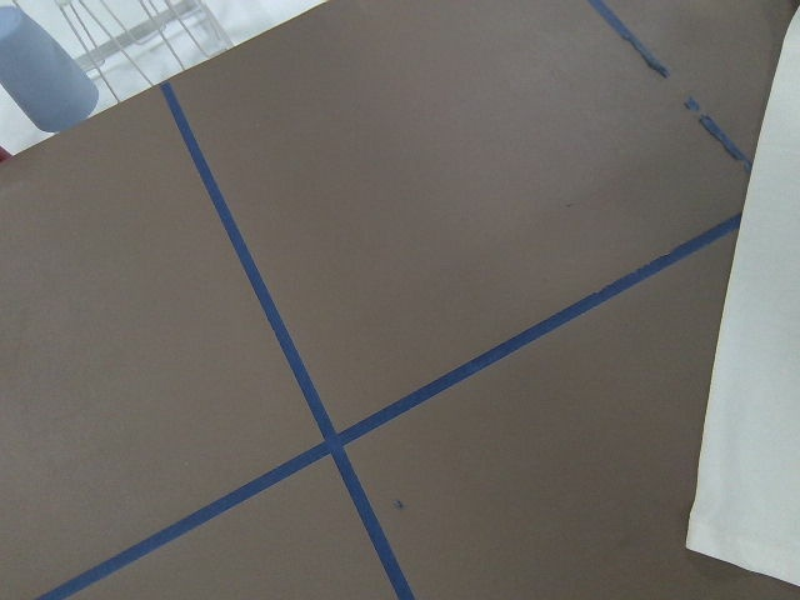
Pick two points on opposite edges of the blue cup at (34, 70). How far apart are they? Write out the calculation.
Real size ≈ 7.4 cm
Edges: (8, 94), (61, 46)
Size in the image = √((61 - 8)² + (94 - 46)²) = 72 px
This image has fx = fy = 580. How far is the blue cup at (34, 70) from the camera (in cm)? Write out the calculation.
Depth = focal length × real size / size in the image = 580 × 7.4 / 72 = 59.6 cm
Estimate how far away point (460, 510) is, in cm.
40.9
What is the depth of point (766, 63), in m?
0.510
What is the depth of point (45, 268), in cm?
51.7
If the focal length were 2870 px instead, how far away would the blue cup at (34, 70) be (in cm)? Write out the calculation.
Depth = focal length × real size / size in the image = 2870 × 7.4 / 72 = 295.0 cm
